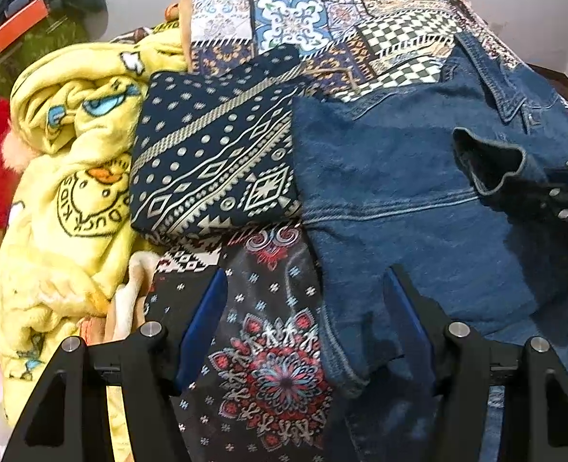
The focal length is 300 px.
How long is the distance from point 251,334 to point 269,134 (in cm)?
17.4

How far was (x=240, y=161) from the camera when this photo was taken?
9.86 inches

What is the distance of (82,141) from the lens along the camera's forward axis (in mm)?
261

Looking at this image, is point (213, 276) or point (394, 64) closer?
point (213, 276)

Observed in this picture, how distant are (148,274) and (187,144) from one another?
0.419ft

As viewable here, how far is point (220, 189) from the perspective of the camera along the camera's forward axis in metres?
0.24

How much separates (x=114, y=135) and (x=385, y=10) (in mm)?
491

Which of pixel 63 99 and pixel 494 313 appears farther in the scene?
pixel 63 99

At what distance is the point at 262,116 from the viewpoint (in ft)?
0.92

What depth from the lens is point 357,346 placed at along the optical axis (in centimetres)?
16.1

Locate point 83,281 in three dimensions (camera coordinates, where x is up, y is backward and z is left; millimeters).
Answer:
(-50, -217, 178)

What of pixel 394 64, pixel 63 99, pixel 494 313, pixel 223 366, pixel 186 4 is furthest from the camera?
pixel 186 4

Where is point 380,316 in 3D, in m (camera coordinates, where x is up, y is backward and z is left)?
(-0.053, -0.167, -0.057)

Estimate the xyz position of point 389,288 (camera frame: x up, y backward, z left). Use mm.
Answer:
(-22, -105, -39)

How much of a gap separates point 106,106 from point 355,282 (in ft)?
1.01

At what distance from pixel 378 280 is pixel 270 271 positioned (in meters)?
0.08

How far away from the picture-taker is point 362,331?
0.17 m

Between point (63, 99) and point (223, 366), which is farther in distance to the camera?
point (63, 99)

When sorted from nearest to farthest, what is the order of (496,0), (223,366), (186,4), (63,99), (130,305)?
(223,366), (130,305), (63,99), (186,4), (496,0)

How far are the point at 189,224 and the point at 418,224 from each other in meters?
0.17

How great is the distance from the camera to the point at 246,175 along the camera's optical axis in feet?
0.79

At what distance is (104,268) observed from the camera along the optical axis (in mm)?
238

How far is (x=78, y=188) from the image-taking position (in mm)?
253
